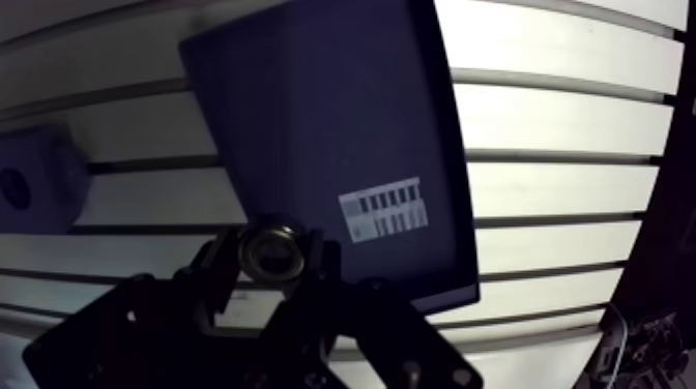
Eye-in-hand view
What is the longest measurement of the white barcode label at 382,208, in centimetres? 5.0 centimeters
